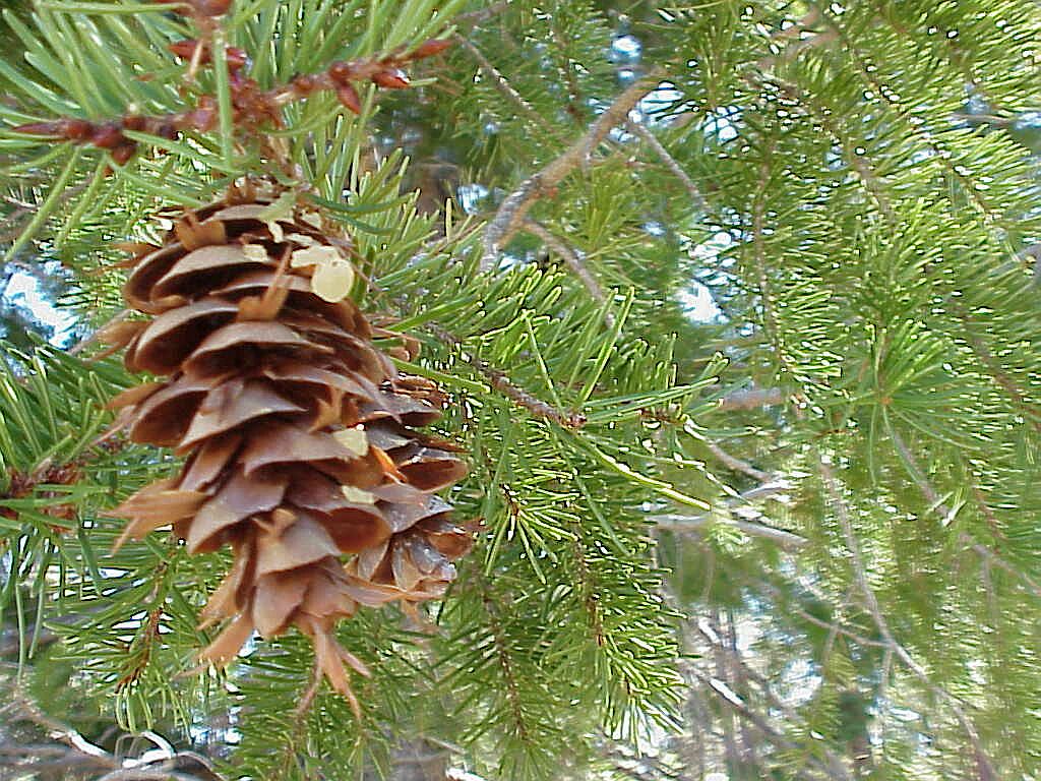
Input: How far is the small brown twig at column 244, row 98 from where the picture was taken in inches? Leave out the unit.
Output: 7.4
Input: How far is the thin twig at column 560, row 169 from where the picture was taken in inches? Leave out the unit.
Output: 15.0
Input: How far is the douglas fir cone at column 285, row 427 from where the picture was taken in inches? Leave out the unit.
Output: 7.9
Input: How far is the spot at column 362, row 526 from where the picture was taken in inches? Leave out the unit.
Output: 8.0
Input: How far is the spot at column 955, row 49 from where the picture was taken in inches? Leave out the unit.
Output: 12.6
Input: How far is the spot at column 295, row 233 from where the picture was taken in inches? Leave out the unit.
Output: 8.2
